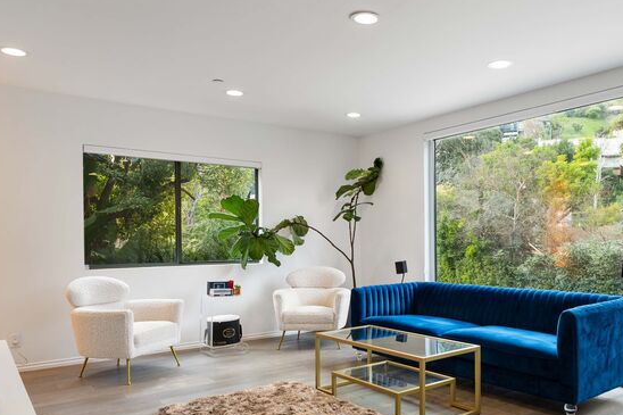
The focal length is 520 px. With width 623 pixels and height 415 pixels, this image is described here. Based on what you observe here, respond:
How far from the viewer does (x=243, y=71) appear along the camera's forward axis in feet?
14.8

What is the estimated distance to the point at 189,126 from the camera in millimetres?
6183

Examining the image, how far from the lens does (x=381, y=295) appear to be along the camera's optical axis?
5.18m

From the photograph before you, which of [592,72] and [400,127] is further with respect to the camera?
[400,127]

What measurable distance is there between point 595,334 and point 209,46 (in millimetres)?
3403

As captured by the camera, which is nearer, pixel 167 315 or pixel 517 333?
pixel 517 333

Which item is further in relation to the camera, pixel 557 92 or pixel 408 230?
pixel 408 230

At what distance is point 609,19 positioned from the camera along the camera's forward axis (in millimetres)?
3102

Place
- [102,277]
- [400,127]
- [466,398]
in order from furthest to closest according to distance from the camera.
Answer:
[400,127], [102,277], [466,398]

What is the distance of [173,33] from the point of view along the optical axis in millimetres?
3757

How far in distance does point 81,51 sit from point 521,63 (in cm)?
335

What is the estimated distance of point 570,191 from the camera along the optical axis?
4527 millimetres

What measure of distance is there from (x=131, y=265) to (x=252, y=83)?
94.7 inches

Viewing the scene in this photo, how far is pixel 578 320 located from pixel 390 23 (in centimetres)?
230

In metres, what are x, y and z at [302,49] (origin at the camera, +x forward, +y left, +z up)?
(3.93, 0.03, 1.16)

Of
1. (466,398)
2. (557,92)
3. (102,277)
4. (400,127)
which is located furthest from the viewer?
(400,127)

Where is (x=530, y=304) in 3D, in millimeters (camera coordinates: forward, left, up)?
(4208, -1902, -837)

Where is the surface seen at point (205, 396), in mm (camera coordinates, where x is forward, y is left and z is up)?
(4106, 762, -1436)

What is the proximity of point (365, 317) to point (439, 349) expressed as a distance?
1.52 metres

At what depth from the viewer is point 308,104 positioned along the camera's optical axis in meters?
5.55

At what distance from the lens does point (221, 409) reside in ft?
12.1

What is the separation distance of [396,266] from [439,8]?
11.2 ft

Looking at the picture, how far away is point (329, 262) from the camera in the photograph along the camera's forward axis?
7.11 meters
